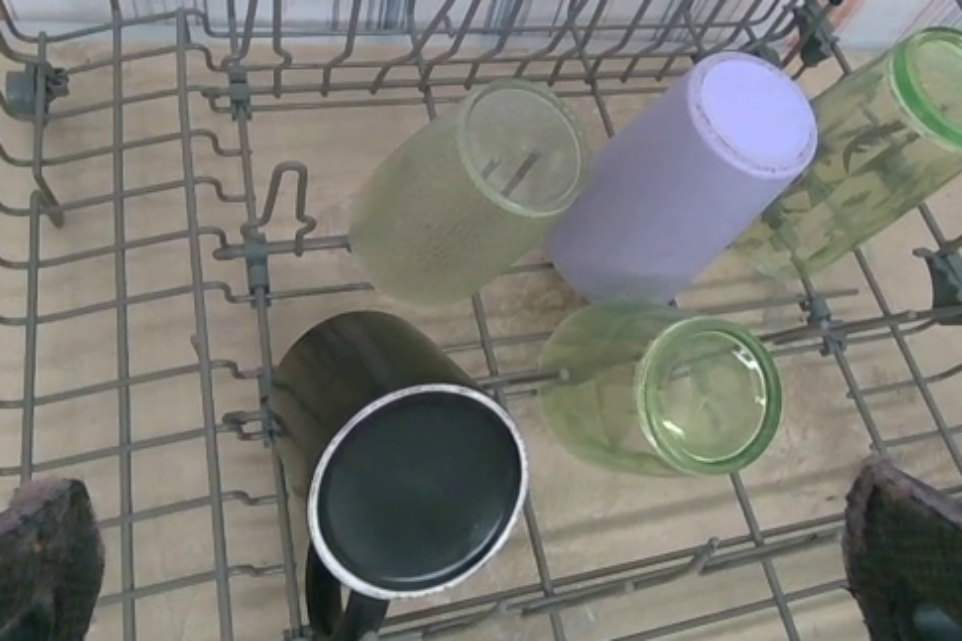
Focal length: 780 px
Any idea how wide the lavender cup located at (x=685, y=181) is, in mm? A rough figure will do.
=> 67 mm, roughly.
Next: overall length of the lavender cup located at (x=685, y=181). Give it in mm. A rough figure will do.
=> Estimated 143 mm.
I'd like the distance from the camera to the yellow-green cups located at (x=661, y=389). Give it in mm. A rough figure will do.
=> The depth is 304 mm.
What's the 3D distance the lavender cup located at (x=685, y=181) to the dark cup located at (x=417, y=489), in mm? A rough figure will do.
=> approx 163 mm
